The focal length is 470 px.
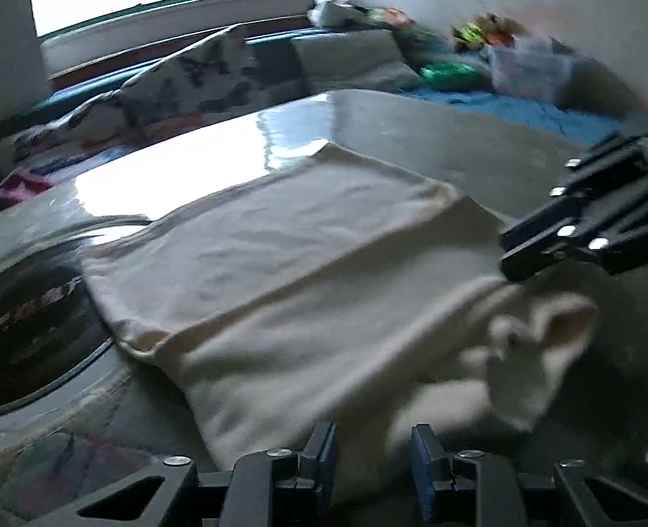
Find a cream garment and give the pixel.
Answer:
(278, 269)

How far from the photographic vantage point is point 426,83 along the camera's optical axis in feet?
7.350

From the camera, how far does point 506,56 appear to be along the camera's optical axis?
6.367ft

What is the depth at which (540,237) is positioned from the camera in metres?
0.237

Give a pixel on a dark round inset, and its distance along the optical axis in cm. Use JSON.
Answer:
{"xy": [14, 338], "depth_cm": 30.1}

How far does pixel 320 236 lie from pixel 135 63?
2.330 meters

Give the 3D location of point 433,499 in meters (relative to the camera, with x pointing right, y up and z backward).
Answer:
(0.024, -0.054, -0.095)

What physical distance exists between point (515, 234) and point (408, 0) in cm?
286.9

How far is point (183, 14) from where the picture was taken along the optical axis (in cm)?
245.7

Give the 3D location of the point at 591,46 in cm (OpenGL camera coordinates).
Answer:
(123.3, 109.3, -179.5)

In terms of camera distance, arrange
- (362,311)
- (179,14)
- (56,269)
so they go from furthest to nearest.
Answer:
1. (179,14)
2. (56,269)
3. (362,311)

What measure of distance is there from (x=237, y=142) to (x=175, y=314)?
390 millimetres

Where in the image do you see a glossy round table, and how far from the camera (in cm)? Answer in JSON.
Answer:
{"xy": [372, 118], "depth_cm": 64.2}

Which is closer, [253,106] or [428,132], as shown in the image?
[428,132]

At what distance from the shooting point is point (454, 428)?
169 millimetres

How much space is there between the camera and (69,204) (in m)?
0.524

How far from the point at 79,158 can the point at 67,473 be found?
68.98 inches

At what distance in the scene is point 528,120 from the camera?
1.672m

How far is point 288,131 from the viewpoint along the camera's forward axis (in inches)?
24.75

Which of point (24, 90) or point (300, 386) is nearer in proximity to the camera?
point (300, 386)
